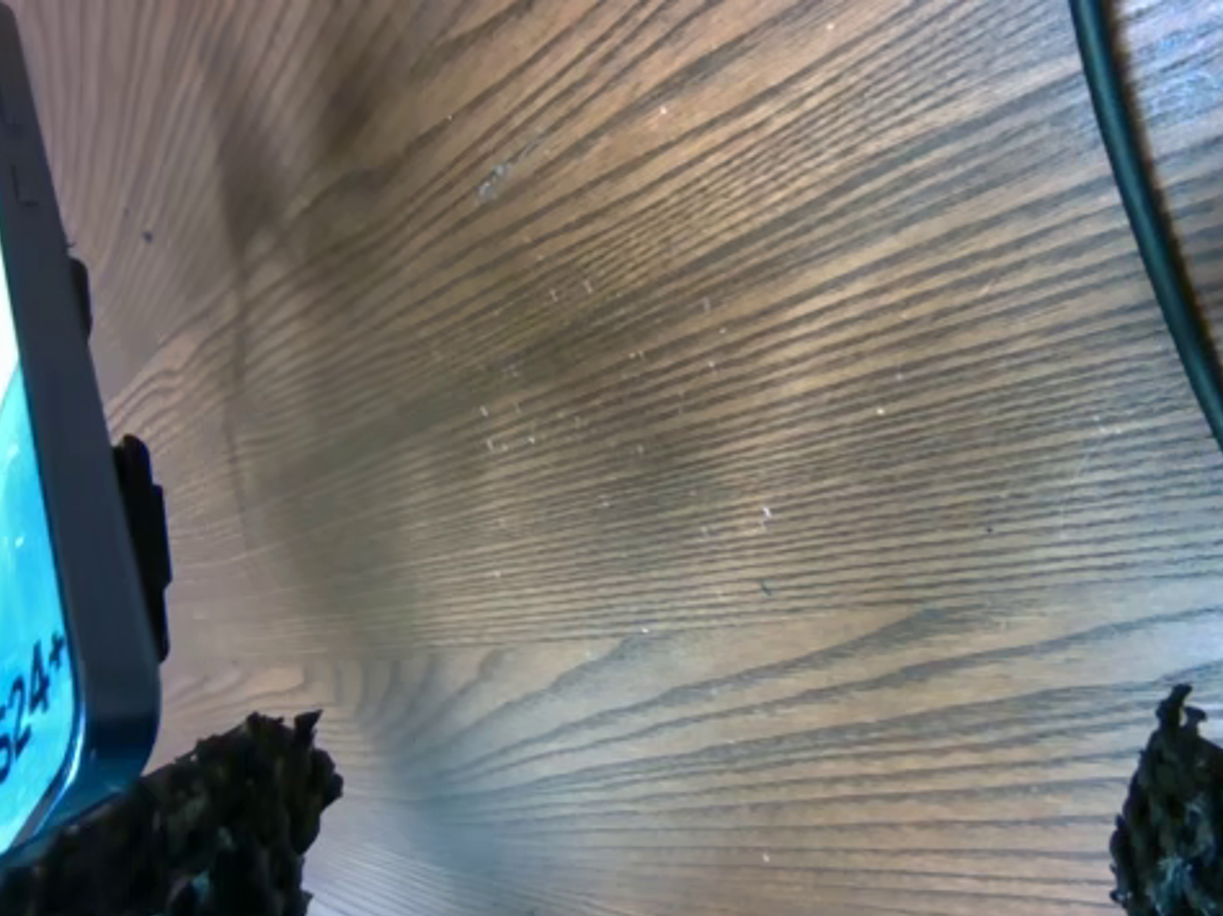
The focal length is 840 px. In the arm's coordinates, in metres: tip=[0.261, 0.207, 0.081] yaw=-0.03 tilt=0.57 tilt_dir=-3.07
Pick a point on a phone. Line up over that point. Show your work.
Phone: at (37, 641)
Going straight down, the gripper lands at: (990, 454)
Offset right in the picture ≈ -0.070 m
Offset up in the picture ≈ 0.012 m (measured parallel to the ground, though from here the point appears below the landing spot)
Picture right, in the arm's axes = (cos(yaw), sin(yaw)) = (cos(-0.03), sin(-0.03)) = (1.000, -0.030)
Picture up, in the arm's axes = (-sin(yaw), cos(yaw)) = (0.030, 1.000)
Move = offset right * picture right + offset up * picture up = -0.070 * (1.000, -0.030) + 0.012 * (0.030, 1.000) = (-0.070, 0.014) m
Target = tip + move = (0.261, 0.207) + (-0.070, 0.014) = (0.191, 0.221) m
Distance to move = sqrt((-0.070)^2 + 0.014^2) = 0.071 m
Lined up before moving (within 0.02 m)? 0.071 >= 0.02, so no
